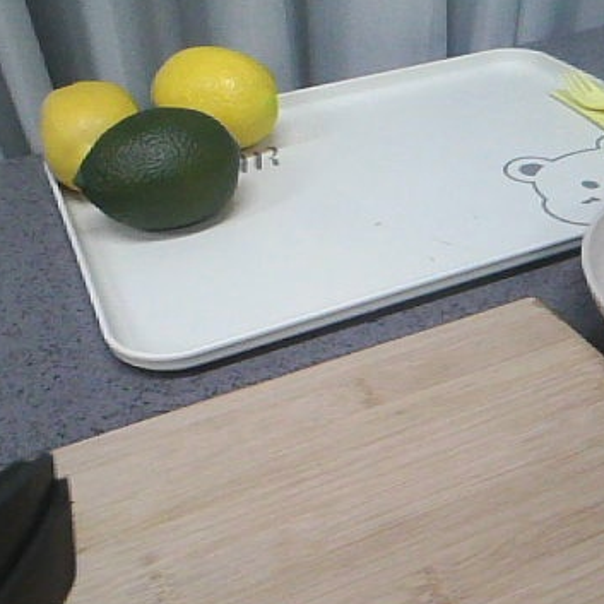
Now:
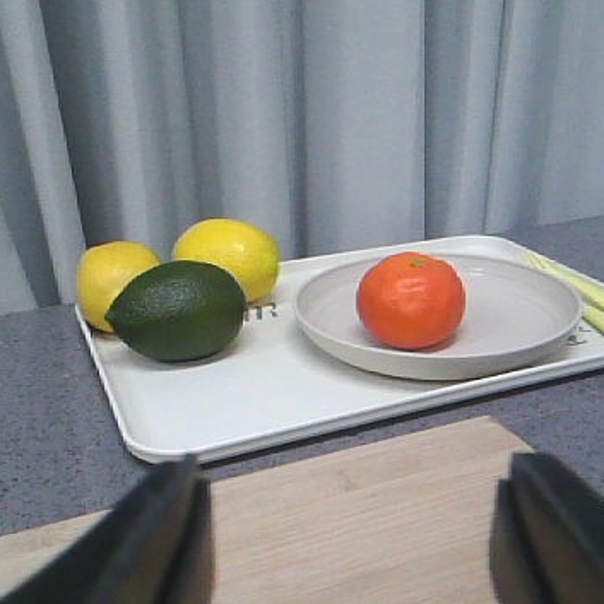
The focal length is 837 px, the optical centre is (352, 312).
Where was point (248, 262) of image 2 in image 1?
[241, 102]
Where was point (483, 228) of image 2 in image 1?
[515, 37]
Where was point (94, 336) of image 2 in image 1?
[68, 198]
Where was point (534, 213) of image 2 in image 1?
[574, 15]
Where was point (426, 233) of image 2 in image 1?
[449, 48]
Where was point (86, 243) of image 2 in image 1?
[51, 82]
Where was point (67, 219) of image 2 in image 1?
[25, 53]
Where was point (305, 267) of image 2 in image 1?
[308, 99]
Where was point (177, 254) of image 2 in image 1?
[156, 94]
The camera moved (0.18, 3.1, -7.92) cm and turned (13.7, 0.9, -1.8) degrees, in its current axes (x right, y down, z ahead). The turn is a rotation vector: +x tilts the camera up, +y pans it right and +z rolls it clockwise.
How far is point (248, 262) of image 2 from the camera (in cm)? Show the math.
Same point in image 1: (241, 102)
Lens distortion: small
Corrected for the turn = (241, 102) rotated by (-13.7, -0.9, 1.8) degrees = (235, 303)
Parallax in y = 303 - 262 = 41 px
Pixels from centre = 303 - 312 = -9 px
Depth = (focal length * move down - pixels from centre * move ahead) / parallax = (837 * 3.1 - (-9) * (-7.92)) / 41 = (2594.7 - 71.28) / 41 = 2523.42 / 41 = 61.5 cm
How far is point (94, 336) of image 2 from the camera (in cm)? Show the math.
Same point in image 1: (68, 198)
Lens distortion: small
Corrected for the turn = (68, 198) rotated by (-13.7, -0.9, 1.8) degrees = (55, 390)
Parallax in y = 390 - 336 = 54 px
Pixels from centre = 390 - 312 = 78 px
Depth = (focal length * move down - pixels from centre * move ahead) / parallax = (837 * 3.1 - 78 * (-7.92)) / 54 = (2594.7 - (-617.76)) / 54 = 3212.46 / 54 = 59.5 cm
